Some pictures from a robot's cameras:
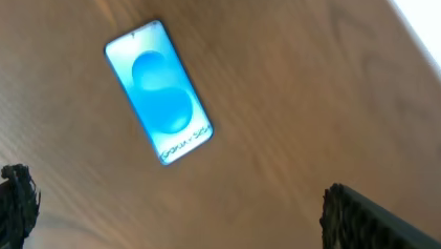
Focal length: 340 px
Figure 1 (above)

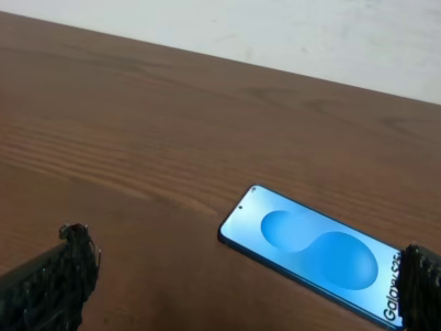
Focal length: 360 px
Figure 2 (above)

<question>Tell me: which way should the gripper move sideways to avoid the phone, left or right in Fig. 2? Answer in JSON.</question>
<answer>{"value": "left"}</answer>
